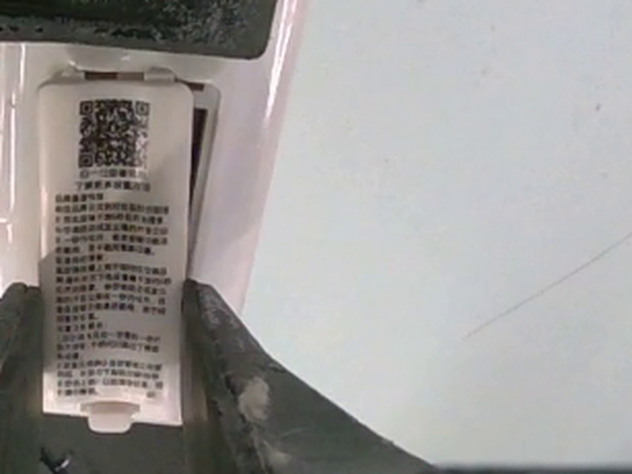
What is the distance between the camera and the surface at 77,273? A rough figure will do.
14 cm
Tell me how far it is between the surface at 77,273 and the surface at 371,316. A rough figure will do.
27 cm
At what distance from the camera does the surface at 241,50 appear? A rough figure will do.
12 cm
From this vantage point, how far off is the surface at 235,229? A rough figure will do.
15 cm
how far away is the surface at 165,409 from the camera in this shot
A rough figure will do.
16 cm
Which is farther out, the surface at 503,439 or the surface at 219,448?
the surface at 503,439
